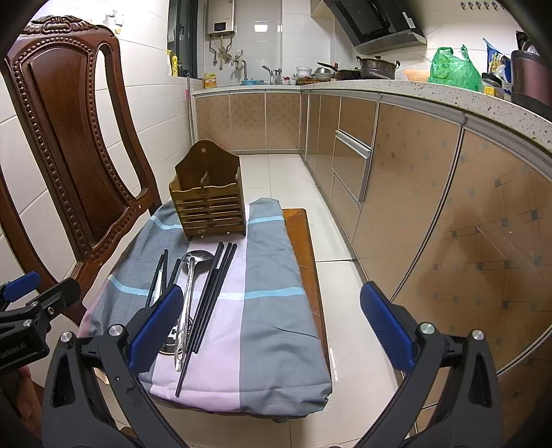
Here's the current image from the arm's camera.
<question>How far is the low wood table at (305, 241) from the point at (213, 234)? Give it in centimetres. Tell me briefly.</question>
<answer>Around 20.5cm.</answer>
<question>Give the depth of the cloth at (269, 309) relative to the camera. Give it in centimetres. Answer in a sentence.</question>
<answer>I'd say 30.2cm.</answer>
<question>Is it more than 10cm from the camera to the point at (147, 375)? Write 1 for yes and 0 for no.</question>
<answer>1</answer>
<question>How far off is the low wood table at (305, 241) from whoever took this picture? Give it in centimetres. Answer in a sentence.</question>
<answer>That's 45.0cm.</answer>
